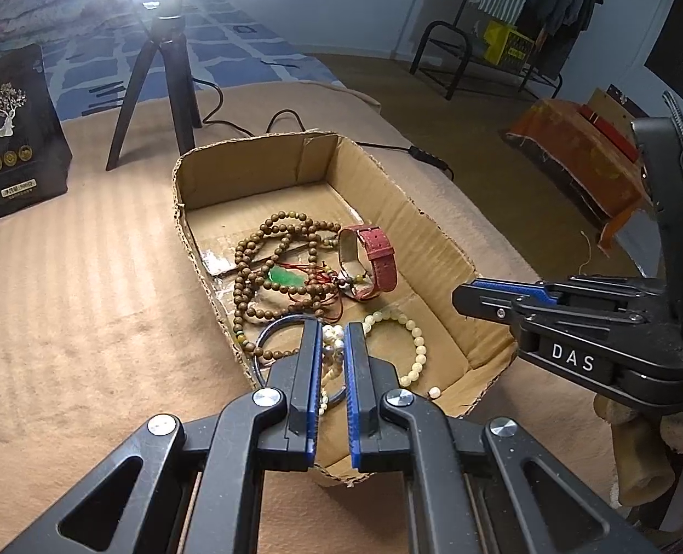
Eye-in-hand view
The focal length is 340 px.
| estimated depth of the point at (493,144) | 136 centimetres |
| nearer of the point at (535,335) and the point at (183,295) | the point at (535,335) |
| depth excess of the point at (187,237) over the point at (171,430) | 14 centimetres |
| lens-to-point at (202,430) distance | 7 centimetres |
